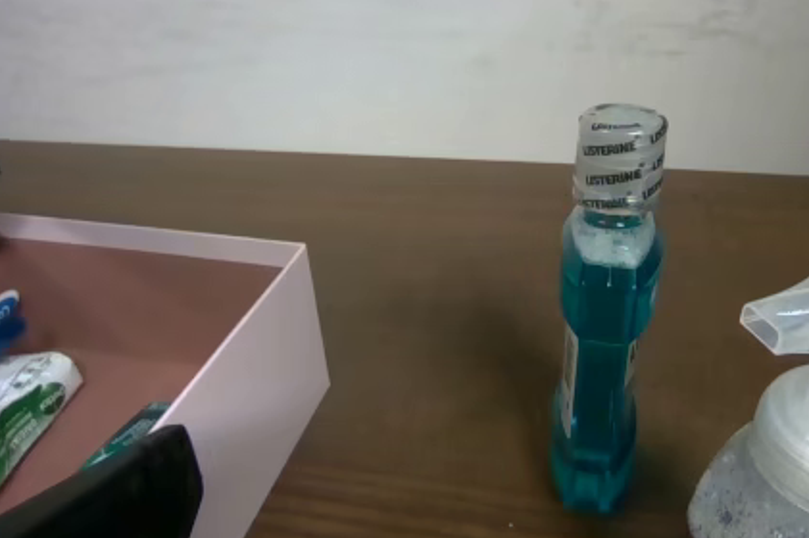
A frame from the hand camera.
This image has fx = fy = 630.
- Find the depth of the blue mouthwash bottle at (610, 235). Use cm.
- around 21.7 cm
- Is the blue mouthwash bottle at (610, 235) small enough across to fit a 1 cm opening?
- nope
